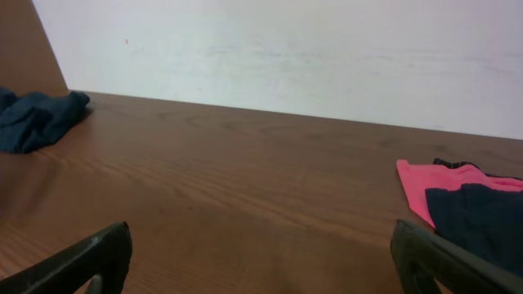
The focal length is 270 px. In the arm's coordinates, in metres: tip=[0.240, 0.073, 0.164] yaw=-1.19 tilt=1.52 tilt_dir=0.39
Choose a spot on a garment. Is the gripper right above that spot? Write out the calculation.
Garment: at (476, 211)
Going straight down, the gripper lands: below the picture
Error right in the picture ≈ 0.250 m
Error up in the picture ≈ 0.180 m
Picture right, in the arm's axes = (cos(yaw), sin(yaw)) = (cos(-1.19), sin(-1.19)) = (0.372, -0.928)
Picture up, in the arm's axes = (-sin(yaw), cos(yaw)) = (0.928, 0.372)
Move = error right * picture right + error up * picture up = 0.250 * (0.372, -0.928) + 0.180 * (0.928, 0.372) = (0.260, -0.165) m
New position = tip + move = (0.240, 0.073) + (0.260, -0.165) = (0.500, -0.092) m
Length of the move = sqrt(0.260^2 + (-0.165)^2) = 0.308 m
Lined up (within 0.02 m)? 0.308 >= 0.02, so no
